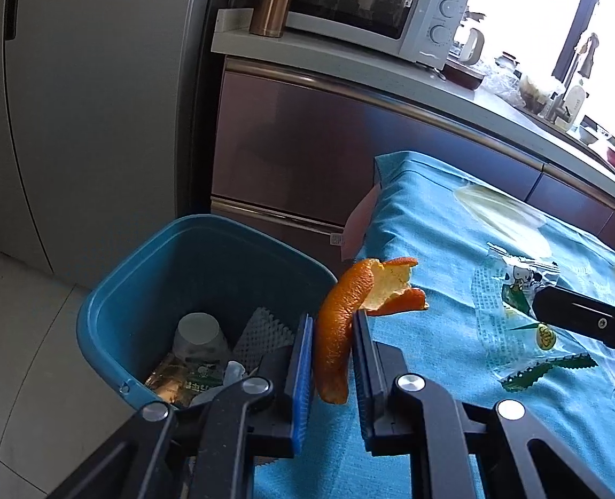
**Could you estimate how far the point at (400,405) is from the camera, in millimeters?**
about 74 mm

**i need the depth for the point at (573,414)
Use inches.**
about 6.8 in

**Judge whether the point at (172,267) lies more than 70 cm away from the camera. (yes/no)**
no

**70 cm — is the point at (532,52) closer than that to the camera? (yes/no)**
no

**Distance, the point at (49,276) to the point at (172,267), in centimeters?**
about 96.9 cm

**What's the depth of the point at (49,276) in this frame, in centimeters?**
about 89.8 cm

